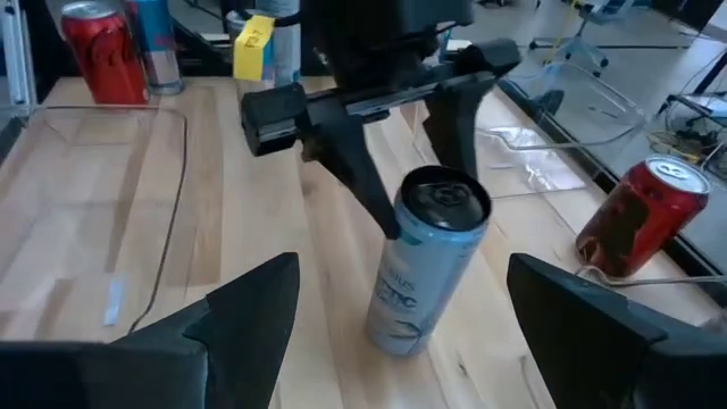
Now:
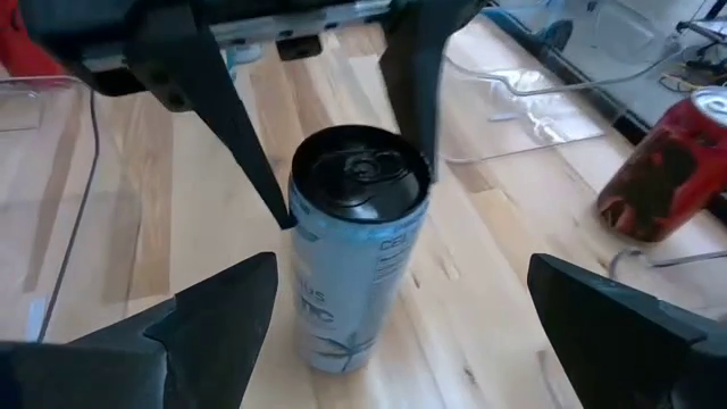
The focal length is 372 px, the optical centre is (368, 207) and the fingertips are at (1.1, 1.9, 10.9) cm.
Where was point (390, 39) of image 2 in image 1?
[432, 109]
